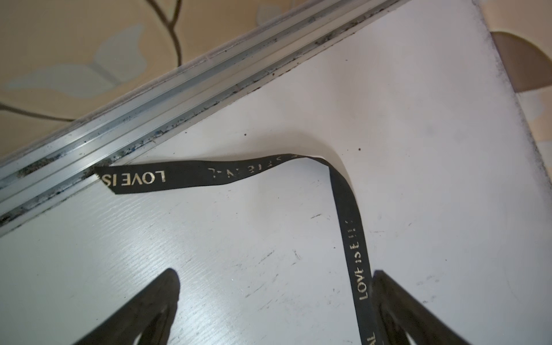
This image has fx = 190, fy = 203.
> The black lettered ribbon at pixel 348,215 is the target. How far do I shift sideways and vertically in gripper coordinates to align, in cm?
right 8.7 / down 5.4
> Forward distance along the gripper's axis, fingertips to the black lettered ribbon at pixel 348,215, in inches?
4.6
